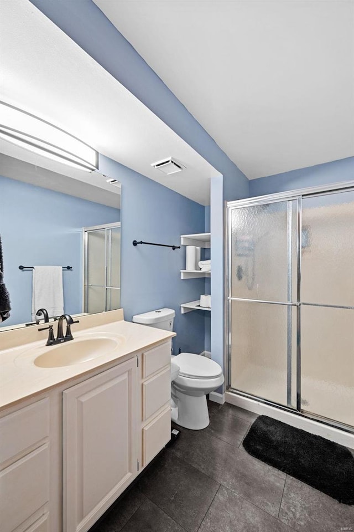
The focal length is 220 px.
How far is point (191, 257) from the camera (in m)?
2.70
